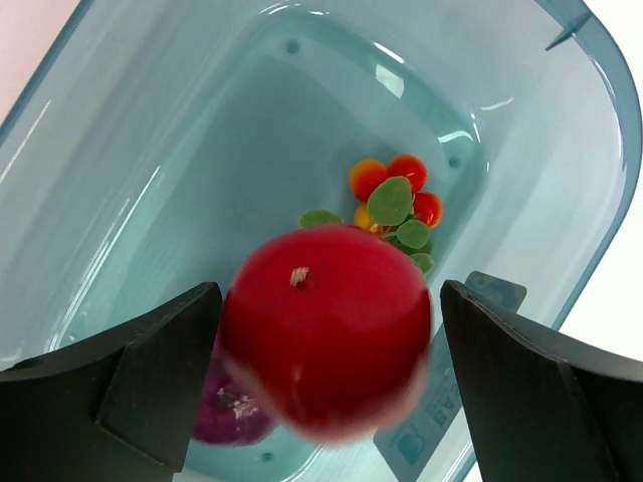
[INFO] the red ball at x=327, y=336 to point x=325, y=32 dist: 7.7 inches
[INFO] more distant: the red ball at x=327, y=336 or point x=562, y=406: the red ball at x=327, y=336
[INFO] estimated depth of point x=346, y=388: 4.6 inches
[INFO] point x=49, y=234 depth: 9.0 inches
